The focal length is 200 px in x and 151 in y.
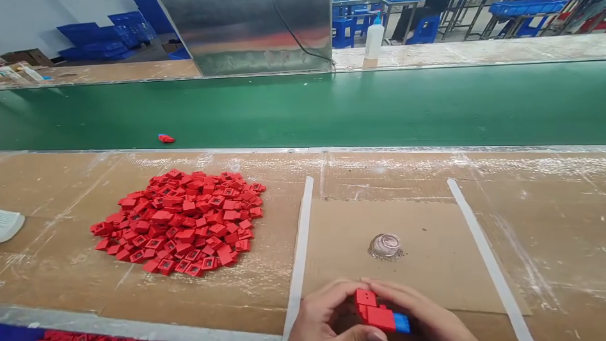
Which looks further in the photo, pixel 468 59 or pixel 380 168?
pixel 468 59

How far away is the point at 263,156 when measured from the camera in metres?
0.49

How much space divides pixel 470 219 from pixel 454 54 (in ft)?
3.45

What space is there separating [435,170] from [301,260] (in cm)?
34.0

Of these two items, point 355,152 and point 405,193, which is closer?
point 405,193

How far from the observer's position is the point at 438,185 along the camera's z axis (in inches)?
15.31

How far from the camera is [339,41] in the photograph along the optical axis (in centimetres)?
303.1

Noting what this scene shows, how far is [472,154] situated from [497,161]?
0.05 meters

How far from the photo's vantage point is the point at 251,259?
32.8 cm

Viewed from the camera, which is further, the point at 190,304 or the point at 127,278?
the point at 127,278

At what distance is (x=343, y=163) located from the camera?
17.67 inches

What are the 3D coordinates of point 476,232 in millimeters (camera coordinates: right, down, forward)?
(272, 128, 320)

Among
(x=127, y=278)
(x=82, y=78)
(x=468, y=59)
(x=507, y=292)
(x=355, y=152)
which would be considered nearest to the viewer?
(x=507, y=292)

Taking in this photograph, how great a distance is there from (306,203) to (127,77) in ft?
4.38

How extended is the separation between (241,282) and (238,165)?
0.29 m

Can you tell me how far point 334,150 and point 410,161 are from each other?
16.9 centimetres

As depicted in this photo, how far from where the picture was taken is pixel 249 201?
0.38m

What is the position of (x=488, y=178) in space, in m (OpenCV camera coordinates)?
(0.362, 0.019, 0.391)

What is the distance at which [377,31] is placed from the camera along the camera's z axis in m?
0.81

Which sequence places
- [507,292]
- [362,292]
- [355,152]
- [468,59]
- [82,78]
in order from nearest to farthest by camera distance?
[362,292], [507,292], [355,152], [468,59], [82,78]

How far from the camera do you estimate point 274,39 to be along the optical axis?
880mm

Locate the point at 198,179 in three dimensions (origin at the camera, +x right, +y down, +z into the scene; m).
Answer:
(-0.202, 0.022, 0.401)

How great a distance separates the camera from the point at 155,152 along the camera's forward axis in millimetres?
568
